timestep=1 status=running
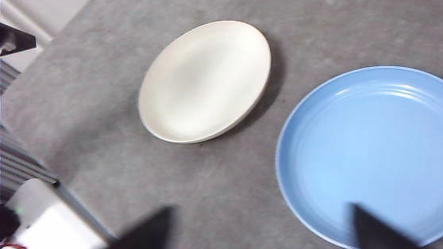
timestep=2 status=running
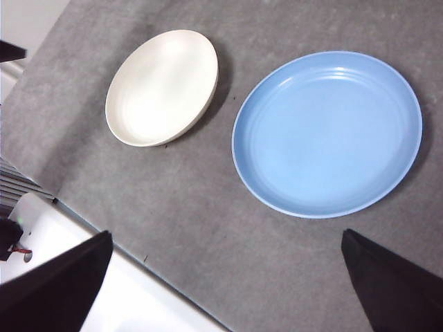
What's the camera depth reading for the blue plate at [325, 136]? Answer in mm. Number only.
356
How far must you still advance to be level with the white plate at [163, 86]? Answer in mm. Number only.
406
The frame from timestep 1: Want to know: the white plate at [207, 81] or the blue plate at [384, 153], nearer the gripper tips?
blue plate
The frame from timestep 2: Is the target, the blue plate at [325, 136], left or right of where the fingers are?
right
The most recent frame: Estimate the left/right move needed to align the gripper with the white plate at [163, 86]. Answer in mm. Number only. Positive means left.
101
